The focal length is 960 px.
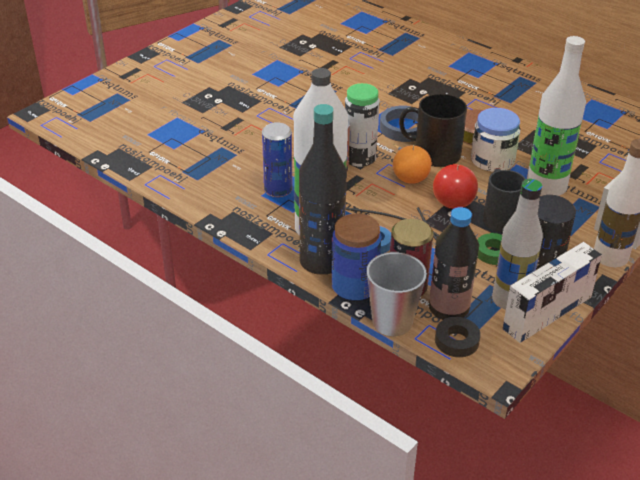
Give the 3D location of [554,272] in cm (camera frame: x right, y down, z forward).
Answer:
(36.0, 5.0, 147.1)

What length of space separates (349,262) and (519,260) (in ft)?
0.86

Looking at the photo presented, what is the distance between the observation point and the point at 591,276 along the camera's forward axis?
1523 millimetres

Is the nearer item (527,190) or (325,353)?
(527,190)

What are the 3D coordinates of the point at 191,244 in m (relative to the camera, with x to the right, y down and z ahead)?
(-0.405, 0.014, 3.021)

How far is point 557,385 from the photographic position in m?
2.59

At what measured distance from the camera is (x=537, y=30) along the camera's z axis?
2097mm

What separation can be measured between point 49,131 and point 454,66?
88.4 centimetres

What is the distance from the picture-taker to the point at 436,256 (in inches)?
57.65

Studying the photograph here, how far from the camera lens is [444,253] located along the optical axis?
1442 millimetres

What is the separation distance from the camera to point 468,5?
2183mm

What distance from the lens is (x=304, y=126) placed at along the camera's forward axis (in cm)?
152.3

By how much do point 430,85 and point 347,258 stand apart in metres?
0.71

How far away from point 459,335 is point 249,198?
1.609ft

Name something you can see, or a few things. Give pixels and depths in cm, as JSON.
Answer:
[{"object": "box", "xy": [551, 292], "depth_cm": 146.1}]

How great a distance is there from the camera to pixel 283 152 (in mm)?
1698

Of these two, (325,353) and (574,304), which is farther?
(325,353)
